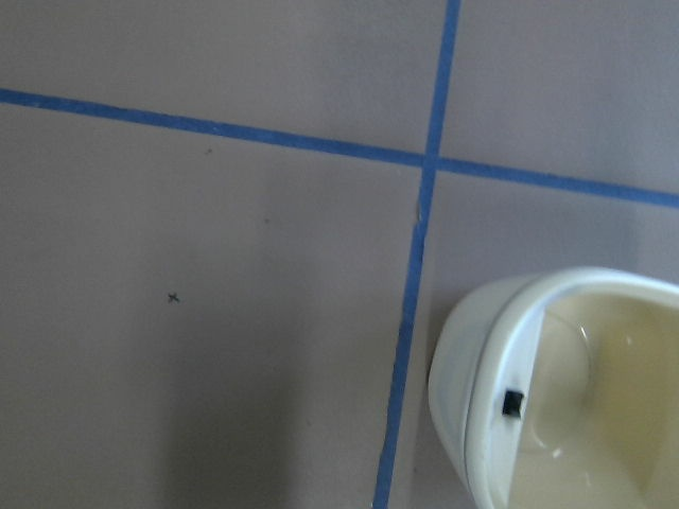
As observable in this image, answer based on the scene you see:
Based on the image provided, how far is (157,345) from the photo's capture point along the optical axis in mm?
348

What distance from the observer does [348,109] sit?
359 mm

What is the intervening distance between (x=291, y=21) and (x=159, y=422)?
0.305 metres

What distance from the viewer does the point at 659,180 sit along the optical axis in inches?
14.19

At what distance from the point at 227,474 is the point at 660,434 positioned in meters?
0.277

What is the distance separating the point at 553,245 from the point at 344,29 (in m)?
0.221

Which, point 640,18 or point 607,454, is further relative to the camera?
point 640,18

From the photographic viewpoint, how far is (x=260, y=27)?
36.2 centimetres

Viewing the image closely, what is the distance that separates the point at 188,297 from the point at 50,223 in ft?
0.370

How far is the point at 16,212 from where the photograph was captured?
0.352m

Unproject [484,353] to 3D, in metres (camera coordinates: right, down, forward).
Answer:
(0.064, 0.045, 0.220)

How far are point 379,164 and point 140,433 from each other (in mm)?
255

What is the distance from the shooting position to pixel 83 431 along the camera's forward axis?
13.54 inches

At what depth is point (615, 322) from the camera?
32.8cm

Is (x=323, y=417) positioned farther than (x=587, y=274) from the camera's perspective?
Yes

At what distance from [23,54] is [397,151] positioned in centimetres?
28.3

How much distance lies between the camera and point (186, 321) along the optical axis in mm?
349

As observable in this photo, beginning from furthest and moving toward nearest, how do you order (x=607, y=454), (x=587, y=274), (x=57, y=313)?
(x=57, y=313) > (x=607, y=454) > (x=587, y=274)

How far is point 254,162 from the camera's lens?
1.168 feet

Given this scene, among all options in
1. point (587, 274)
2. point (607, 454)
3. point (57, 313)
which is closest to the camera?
point (587, 274)

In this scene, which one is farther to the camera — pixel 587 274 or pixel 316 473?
pixel 316 473

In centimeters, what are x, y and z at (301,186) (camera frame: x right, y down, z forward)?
(-2.8, -4.8, 35.6)

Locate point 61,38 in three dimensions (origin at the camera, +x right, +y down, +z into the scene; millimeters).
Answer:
(-206, -158, 360)
